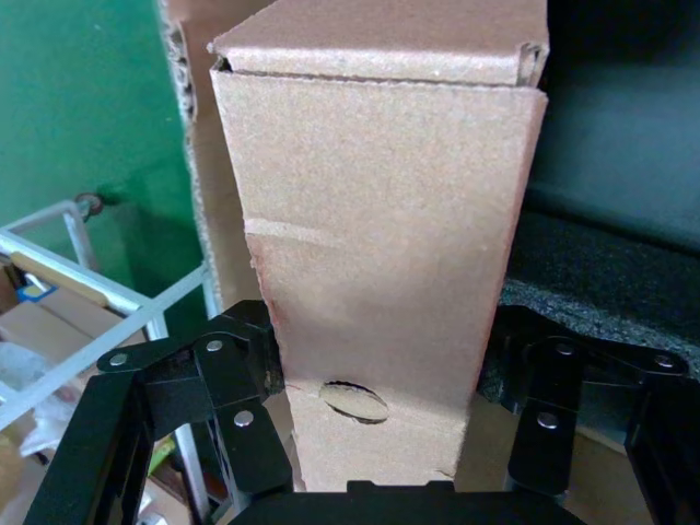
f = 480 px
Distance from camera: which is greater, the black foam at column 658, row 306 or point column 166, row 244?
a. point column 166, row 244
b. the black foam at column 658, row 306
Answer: a
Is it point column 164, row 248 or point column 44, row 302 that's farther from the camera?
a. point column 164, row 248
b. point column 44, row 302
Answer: a
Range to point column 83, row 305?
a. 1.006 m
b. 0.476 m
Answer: a
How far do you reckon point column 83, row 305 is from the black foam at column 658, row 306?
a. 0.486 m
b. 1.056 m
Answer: b
